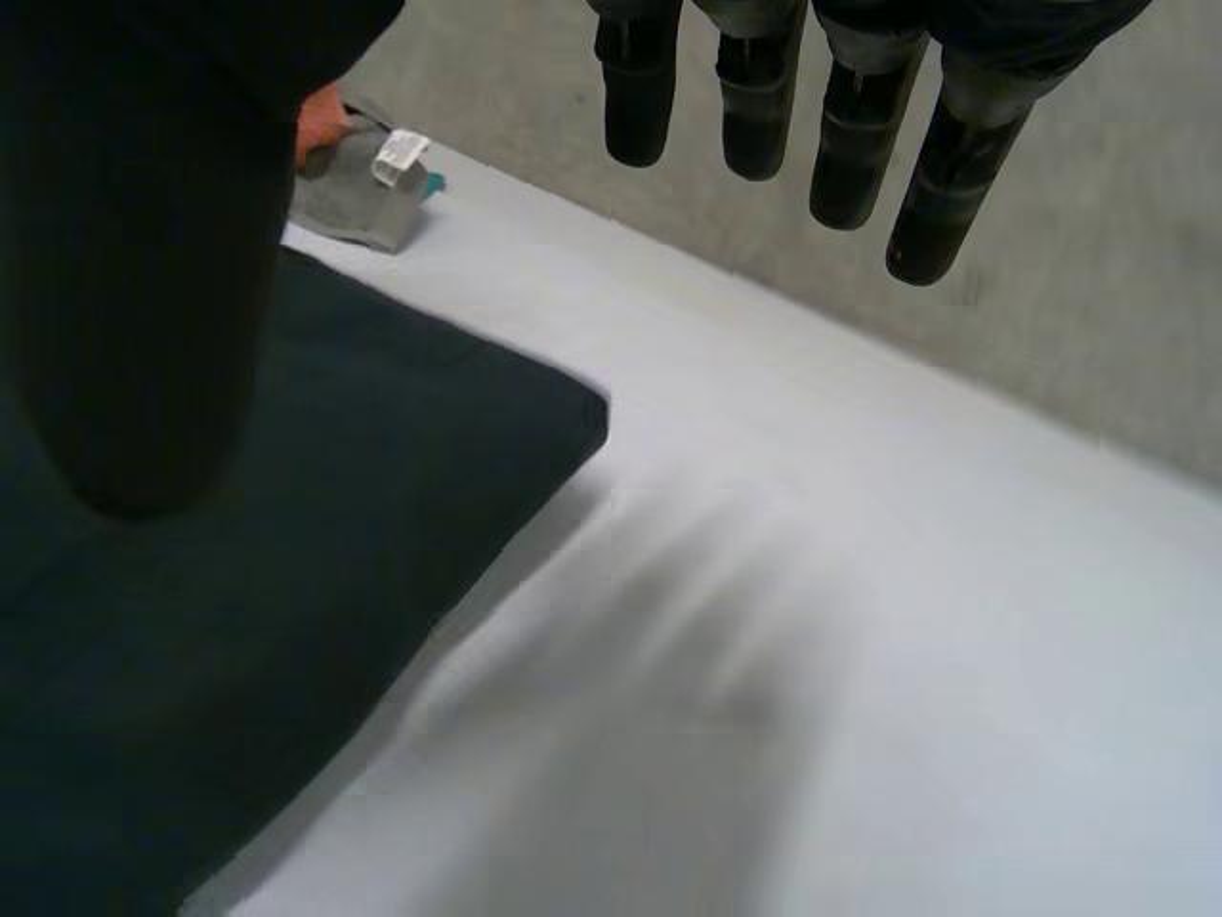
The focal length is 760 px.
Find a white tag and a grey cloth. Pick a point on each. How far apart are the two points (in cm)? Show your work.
White tag: pixel (405, 148), depth ~ 49.3 cm
Grey cloth: pixel (340, 201), depth ~ 47.9 cm
Difference across the image ~ 5.5 cm
Depth difference = 49.3 - 47.9 = 1.4 cm
Distance = sqrt(difference across the image**2 + depth difference**2) = sqrt(5.5**2 + 1.4**2) = 5.7 cm
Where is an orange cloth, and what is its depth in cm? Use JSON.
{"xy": [325, 123], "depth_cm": 50.2}
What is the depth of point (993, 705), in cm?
26.5
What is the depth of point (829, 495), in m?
0.366
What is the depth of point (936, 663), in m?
0.276
